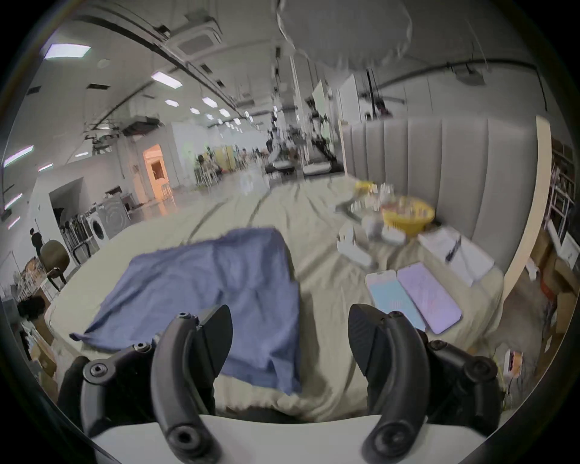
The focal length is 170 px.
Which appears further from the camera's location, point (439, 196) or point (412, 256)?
point (439, 196)

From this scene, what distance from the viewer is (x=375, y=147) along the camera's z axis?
2.265 ft

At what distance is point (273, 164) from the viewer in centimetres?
390.0

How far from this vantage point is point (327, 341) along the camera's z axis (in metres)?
0.230

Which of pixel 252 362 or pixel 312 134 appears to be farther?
pixel 312 134

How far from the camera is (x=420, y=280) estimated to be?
276 millimetres

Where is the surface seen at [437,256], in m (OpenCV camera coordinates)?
(0.363, 0.059, 0.318)

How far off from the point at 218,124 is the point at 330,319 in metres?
8.069

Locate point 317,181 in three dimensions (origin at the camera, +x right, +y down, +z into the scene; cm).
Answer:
(17.4, -32.9, 107.1)

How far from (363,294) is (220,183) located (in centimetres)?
577.8

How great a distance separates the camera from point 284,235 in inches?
21.00

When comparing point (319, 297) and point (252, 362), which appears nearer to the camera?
point (252, 362)

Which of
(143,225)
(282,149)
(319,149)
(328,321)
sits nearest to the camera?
(328,321)

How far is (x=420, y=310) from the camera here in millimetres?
222

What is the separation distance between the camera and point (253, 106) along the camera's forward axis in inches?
238.13

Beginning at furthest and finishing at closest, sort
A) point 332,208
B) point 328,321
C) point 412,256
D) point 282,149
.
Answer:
point 282,149 → point 332,208 → point 412,256 → point 328,321

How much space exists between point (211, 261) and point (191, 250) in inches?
5.26

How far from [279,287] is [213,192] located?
4.586m

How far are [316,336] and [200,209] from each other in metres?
0.985

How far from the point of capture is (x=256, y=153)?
22.371 feet

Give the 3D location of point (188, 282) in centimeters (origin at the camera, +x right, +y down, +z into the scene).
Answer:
(-26.9, 13.4, 39.0)

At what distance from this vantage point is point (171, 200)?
4.822 m

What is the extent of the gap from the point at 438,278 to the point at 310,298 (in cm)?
28.0
